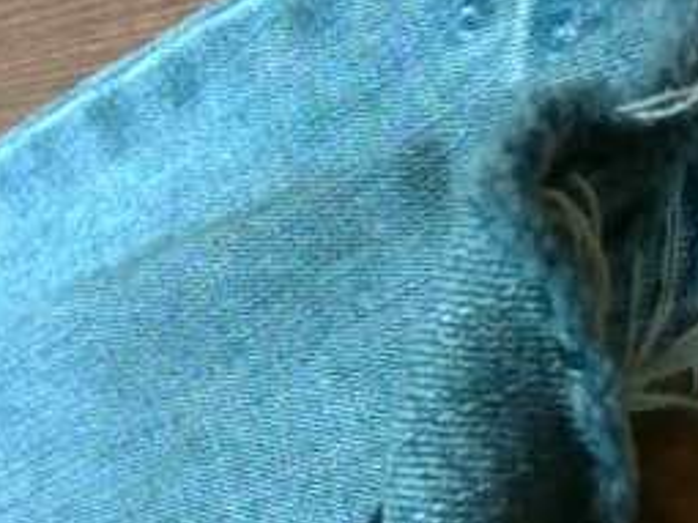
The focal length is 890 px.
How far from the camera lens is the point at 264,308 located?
0.420ft

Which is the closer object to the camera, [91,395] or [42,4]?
[91,395]

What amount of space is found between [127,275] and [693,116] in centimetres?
9.0

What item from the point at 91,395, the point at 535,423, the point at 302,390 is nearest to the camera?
the point at 535,423

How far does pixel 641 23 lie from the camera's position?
0.10 meters

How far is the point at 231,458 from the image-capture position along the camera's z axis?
12.8 cm

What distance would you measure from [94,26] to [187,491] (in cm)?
8.5

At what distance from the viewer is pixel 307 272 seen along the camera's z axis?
124 mm

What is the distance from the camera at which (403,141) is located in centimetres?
11.7

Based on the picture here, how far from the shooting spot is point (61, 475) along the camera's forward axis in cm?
14.7

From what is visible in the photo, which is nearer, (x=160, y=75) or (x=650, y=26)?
(x=650, y=26)

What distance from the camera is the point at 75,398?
0.486 feet

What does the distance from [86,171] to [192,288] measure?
0.109 feet

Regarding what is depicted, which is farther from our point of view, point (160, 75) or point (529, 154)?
point (160, 75)

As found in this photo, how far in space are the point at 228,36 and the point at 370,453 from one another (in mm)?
67

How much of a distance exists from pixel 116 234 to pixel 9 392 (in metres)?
0.03

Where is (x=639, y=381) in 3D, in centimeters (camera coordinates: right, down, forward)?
(3.2, 1.3, 9.5)

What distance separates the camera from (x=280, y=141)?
0.13 meters

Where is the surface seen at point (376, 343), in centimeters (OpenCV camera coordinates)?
(0.4, 1.0, 11.7)

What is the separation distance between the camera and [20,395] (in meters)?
0.16

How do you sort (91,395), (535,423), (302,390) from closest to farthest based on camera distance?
(535,423) → (302,390) → (91,395)

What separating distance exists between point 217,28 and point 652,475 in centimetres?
9.2

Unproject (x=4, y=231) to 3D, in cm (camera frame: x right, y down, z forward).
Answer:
(-6.0, -0.6, 16.4)
